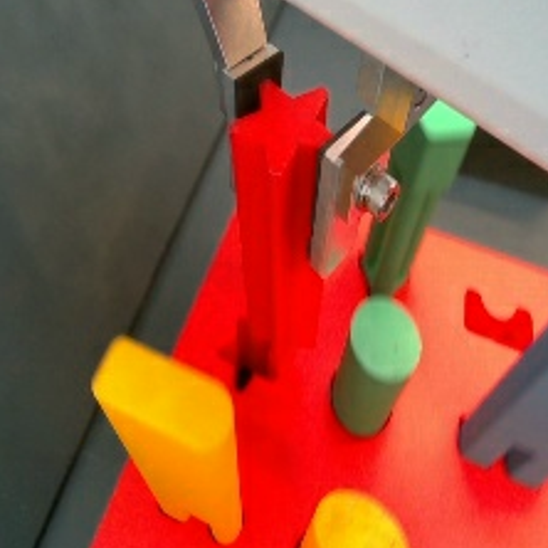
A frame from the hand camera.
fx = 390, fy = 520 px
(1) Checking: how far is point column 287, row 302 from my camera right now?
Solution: The camera is 0.151m from point column 287, row 302.
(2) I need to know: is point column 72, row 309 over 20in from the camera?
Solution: no
